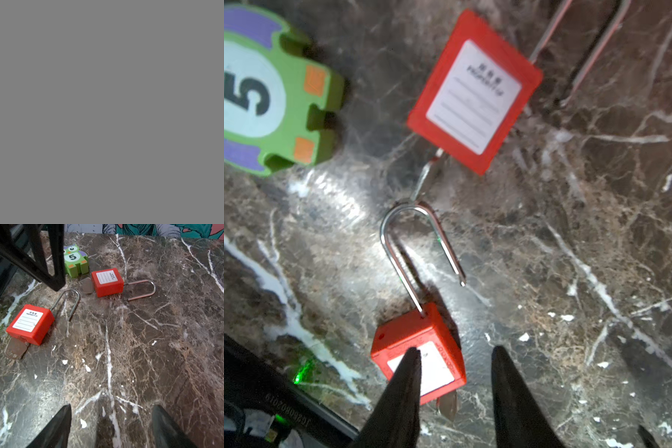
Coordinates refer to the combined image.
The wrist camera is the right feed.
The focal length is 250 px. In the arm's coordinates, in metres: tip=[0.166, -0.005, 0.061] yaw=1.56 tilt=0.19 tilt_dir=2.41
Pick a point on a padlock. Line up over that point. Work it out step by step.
Padlock: at (413, 329)
Going straight down, the gripper lands at: (438, 277)
Error right in the image ≈ -0.016 m
Error up in the image ≈ -0.018 m
Image right, in the arm's axes = (cos(yaw), sin(yaw)) = (cos(1.56), sin(1.56)) = (0.011, 1.000)
Image up, in the arm's axes = (-sin(yaw), cos(yaw)) = (-1.000, 0.011)
Move = error right × image right + error up × image up = -0.016 × (0.011, 1.000) + (-0.018) × (-1.000, 0.011) = (0.018, -0.016) m
New position = tip + move = (0.166, -0.005) + (0.018, -0.016) = (0.184, -0.021) m
Distance to move = √(0.018² + (-0.016)²) = 0.024 m
Lined up already (within 0.02 m)? 0.024 ≥ 0.02, so no
